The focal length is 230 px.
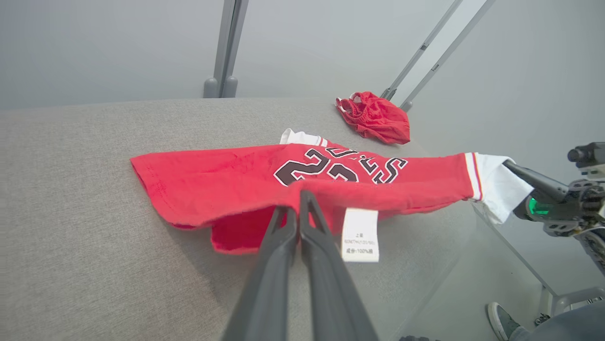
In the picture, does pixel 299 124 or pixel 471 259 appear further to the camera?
pixel 471 259

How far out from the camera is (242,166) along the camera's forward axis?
327 mm

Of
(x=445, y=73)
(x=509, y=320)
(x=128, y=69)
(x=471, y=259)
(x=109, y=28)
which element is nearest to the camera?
(x=109, y=28)

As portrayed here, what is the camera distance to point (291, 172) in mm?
323

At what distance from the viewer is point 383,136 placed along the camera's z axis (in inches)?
22.41

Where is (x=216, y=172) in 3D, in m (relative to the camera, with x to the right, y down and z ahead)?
(-0.113, 0.009, 0.310)

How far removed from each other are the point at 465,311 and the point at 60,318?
3.709 feet

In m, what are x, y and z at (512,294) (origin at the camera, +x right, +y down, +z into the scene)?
(0.951, 0.580, 1.014)

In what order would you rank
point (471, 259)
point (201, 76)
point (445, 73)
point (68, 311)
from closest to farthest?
point (68, 311), point (201, 76), point (471, 259), point (445, 73)

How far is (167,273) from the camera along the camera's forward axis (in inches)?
9.09

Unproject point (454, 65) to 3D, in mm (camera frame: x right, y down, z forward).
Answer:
(755, -500, 1135)

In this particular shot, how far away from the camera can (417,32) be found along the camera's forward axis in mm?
1077

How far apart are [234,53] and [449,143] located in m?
1.15

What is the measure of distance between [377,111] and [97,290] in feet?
1.95

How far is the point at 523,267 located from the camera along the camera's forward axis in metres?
1.18

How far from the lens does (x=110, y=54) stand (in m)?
0.52

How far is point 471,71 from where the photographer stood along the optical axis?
1.09m

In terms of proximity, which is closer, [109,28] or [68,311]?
[68,311]

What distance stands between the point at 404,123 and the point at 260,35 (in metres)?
0.49

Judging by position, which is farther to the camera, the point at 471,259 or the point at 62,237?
the point at 471,259

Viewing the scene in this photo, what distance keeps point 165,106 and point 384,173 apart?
14.67 inches

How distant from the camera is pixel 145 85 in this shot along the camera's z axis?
61.8 cm

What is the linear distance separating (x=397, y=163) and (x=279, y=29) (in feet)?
2.01
